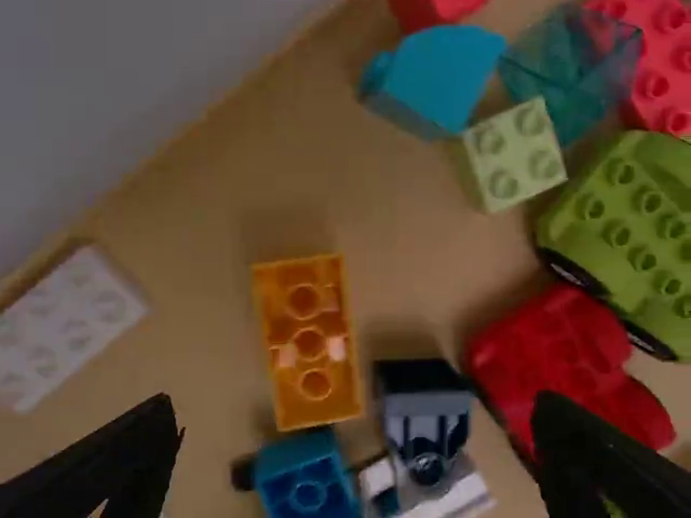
**Which direction, left or right, aligns the end effector with the white block located at (x=65, y=325)? Answer in a sentence.**
The side of the gripper that the white block located at (x=65, y=325) is on is the left.

**Which direction, left or right, aligns the end effector with the orange block located at (x=310, y=340)? Answer in a sentence.**
The side of the gripper that the orange block located at (x=310, y=340) is on is the left.

**After going 81 millimetres forward, am I still short of the orange block located at (x=310, y=340)? Reply YES or NO.**
NO

**How far is the white block located at (x=65, y=325) from where the picture was taken? Answer in a sentence.**
In camera coordinates, the white block located at (x=65, y=325) has a depth of 155 millimetres.

